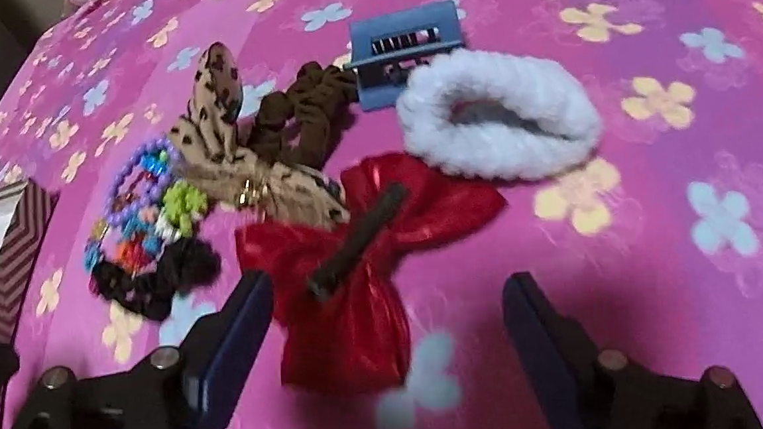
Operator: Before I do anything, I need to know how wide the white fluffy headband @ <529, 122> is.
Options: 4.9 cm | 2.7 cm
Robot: 4.9 cm
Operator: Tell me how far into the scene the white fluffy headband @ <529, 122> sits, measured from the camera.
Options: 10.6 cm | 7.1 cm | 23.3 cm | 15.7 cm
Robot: 15.7 cm
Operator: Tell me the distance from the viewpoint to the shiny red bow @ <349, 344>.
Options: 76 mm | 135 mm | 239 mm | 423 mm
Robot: 135 mm
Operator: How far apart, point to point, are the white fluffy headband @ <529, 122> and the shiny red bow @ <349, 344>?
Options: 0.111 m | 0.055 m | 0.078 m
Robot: 0.111 m
